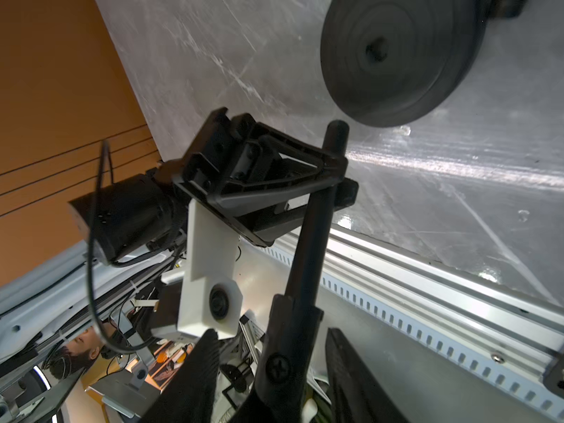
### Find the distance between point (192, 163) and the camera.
15.7 cm.

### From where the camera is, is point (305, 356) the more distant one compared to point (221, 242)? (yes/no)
No.

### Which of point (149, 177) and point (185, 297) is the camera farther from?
Point (149, 177) lies farther out.

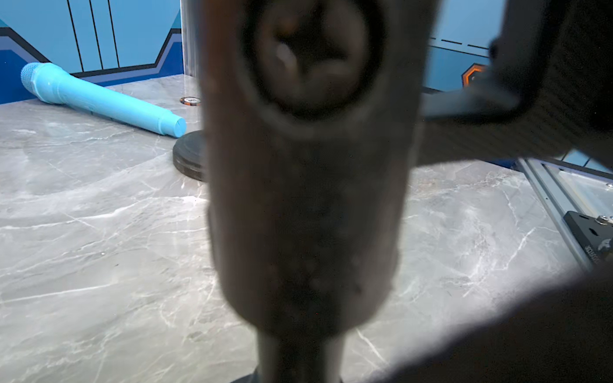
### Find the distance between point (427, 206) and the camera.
35.2 cm.

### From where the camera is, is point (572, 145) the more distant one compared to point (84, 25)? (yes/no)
No.

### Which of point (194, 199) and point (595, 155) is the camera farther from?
Point (194, 199) lies farther out.

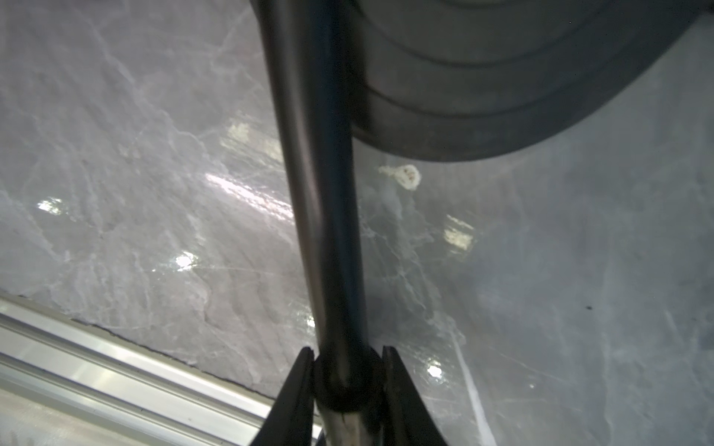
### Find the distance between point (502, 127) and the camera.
6.3 cm.

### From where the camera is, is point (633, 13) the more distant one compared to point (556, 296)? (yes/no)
No.

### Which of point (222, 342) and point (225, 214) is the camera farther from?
Point (222, 342) lies farther out.

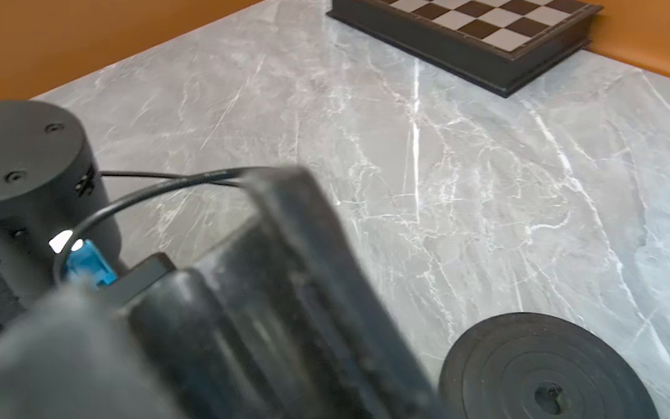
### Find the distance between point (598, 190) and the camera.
34.1 cm.

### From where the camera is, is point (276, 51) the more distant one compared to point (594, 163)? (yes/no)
Yes.

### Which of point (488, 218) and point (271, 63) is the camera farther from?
Point (271, 63) lies farther out.

